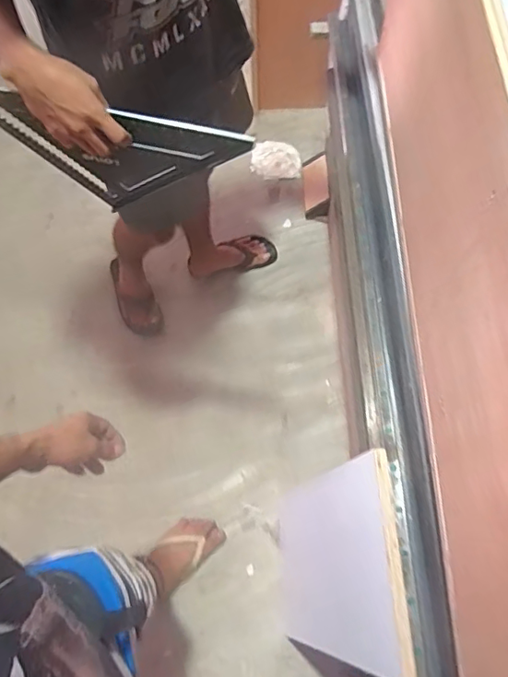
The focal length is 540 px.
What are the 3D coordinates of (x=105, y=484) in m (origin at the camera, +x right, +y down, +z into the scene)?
(-0.383, 0.372, 1.436)

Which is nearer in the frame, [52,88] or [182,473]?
[52,88]

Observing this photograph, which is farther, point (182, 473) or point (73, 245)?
point (73, 245)

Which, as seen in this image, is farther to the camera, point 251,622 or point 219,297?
point 219,297

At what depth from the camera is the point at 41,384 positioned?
1.59 meters

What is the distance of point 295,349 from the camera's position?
1.56m

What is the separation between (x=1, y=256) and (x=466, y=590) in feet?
5.35

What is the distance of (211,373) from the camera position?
1558mm

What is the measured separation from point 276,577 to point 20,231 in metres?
1.28

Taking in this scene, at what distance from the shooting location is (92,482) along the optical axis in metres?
1.43

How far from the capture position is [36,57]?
2.024ft

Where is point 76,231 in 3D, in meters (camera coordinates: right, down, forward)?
(-0.555, -0.335, 1.673)

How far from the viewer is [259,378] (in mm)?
1558

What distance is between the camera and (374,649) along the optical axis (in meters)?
1.25

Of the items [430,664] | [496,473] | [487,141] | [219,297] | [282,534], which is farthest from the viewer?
[219,297]

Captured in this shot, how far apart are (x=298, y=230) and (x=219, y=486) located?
32.33 inches

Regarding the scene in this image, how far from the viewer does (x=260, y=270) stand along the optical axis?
5.524 feet

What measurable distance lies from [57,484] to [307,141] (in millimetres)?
1392

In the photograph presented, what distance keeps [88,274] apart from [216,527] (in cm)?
82.2

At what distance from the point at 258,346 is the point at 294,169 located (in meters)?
0.66

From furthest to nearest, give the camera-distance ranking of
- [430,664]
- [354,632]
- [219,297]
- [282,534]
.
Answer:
[219,297] → [282,534] → [354,632] → [430,664]

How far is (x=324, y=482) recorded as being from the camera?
4.638 ft

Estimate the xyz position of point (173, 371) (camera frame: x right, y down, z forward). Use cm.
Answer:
(-22.9, 9.2, 156.0)
